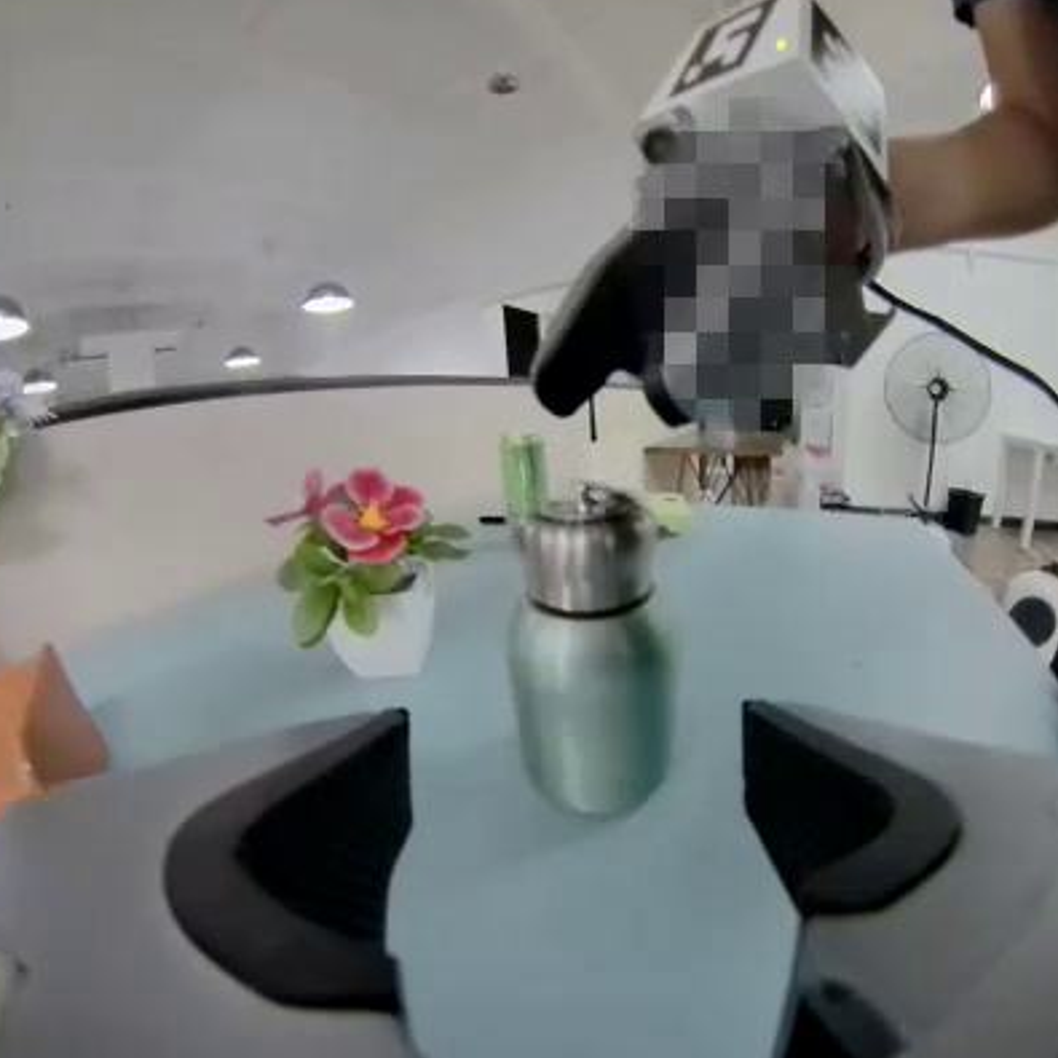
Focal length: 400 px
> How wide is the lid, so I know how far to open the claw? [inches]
1.7
